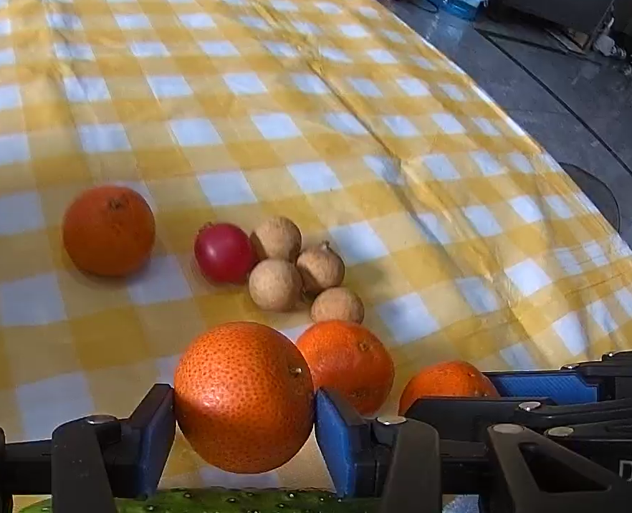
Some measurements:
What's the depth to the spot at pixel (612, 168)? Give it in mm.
Depth: 1845 mm.

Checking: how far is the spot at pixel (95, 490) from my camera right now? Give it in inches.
Its depth is about 2.9 in.

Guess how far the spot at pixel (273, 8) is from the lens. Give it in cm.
The depth is 53.7 cm.

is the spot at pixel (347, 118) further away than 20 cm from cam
Yes.

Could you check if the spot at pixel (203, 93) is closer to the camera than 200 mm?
No.

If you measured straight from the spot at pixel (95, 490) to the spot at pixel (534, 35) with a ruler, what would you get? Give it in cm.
The distance is about 333.1 cm.

